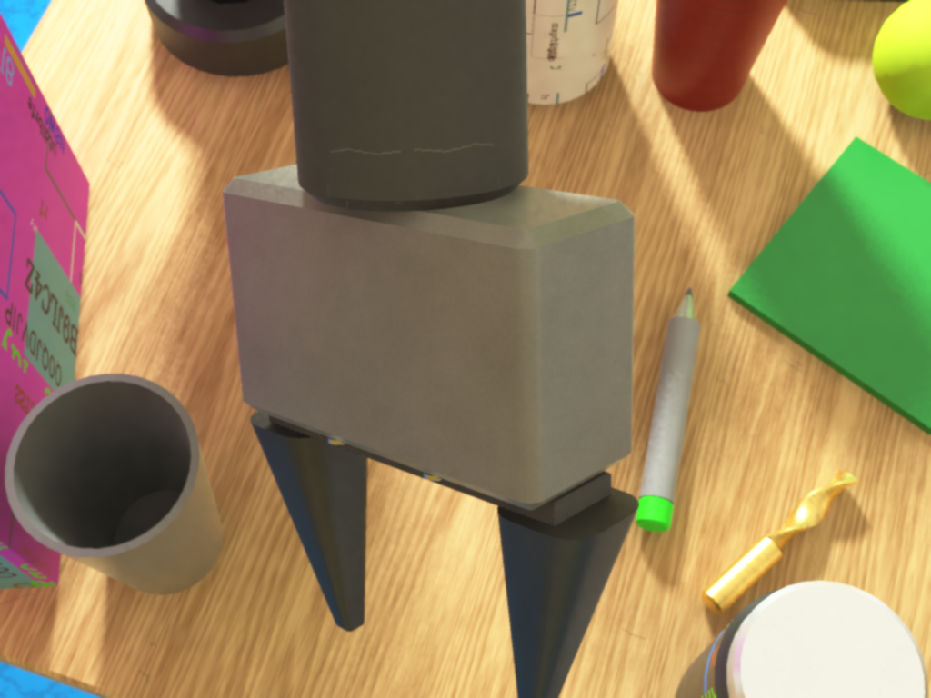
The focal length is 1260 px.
**Question:** Kindly provide the distance between the cup seen at 116,483 and the marker seen at 669,418.
A) 201.0 centimetres B) 48.0 centimetres C) 23.4 centimetres D) 98.2 centimetres
**Answer:** C

**Question:** From this vantage point, how far off is the marker seen at 669,418?
A) 54.2 centimetres B) 81.3 centimetres
**Answer:** A

**Question:** Given 110 centimetres, is the cup seen at 116,483 nearer the camera than that?
A) No B) Yes
**Answer:** B

**Question:** Report the depth value at the spot at 35,544.
A) 106.5 centimetres B) 50.1 centimetres C) 23.6 centimetres D) 11.1 centimetres
**Answer:** B

**Question:** How far does the spot at 151,589 sit from the spot at 275,619?
A) 2.5 centimetres B) 5.2 centimetres
**Answer:** B

**Question:** If I'm looking through this camera, how far away is the spot at 151,589?
A) 50.9 centimetres B) 206.3 centimetres C) 102.4 centimetres D) 25.2 centimetres
**Answer:** A

